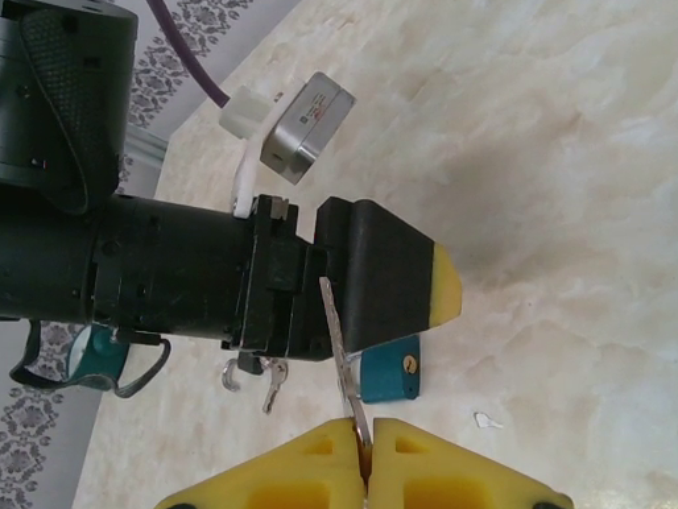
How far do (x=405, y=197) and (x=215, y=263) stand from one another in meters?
0.18

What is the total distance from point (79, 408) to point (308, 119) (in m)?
0.74

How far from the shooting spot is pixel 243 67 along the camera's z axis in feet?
2.36

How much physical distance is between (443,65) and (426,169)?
0.266 feet

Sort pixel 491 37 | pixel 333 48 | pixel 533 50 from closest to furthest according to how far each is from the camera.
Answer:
pixel 533 50, pixel 491 37, pixel 333 48

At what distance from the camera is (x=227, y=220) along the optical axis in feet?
0.68

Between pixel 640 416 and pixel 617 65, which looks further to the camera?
pixel 617 65

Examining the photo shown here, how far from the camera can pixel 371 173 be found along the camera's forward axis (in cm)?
38.6

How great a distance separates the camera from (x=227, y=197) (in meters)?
0.61

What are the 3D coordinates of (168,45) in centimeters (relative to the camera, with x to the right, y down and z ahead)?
(-24.5, -30.1, 74.9)

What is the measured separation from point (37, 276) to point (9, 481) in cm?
71.0

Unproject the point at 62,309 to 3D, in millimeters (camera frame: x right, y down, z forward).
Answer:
(-100, 20, 191)

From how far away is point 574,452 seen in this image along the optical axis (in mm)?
206

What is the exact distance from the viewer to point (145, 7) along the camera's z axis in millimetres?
687

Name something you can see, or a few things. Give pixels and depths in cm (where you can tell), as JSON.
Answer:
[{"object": "silver key", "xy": [335, 327]}, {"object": "padlock", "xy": [389, 372], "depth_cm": 28.3}]

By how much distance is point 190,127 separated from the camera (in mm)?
840

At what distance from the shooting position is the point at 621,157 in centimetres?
22.9

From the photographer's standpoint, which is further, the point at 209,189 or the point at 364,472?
the point at 209,189
